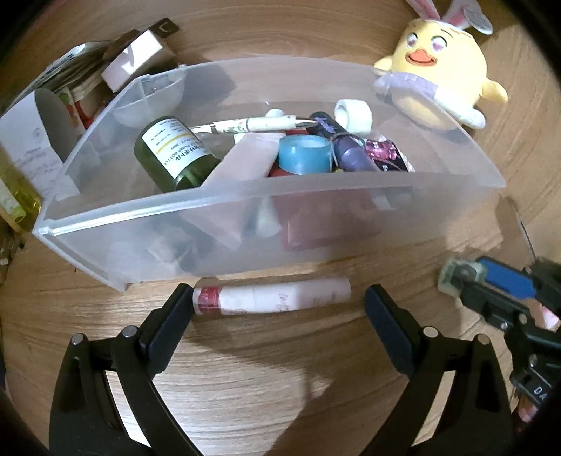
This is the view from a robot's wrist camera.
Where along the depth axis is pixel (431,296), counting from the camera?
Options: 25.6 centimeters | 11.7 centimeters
11.7 centimeters
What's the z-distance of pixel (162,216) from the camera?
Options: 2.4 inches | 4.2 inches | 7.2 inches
2.4 inches
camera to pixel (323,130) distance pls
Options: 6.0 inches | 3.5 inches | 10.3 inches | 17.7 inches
6.0 inches
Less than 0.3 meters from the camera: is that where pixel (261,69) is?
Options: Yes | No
Yes
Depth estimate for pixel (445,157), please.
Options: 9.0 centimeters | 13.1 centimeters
13.1 centimeters
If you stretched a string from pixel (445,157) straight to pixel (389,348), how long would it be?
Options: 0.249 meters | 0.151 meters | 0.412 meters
0.151 meters
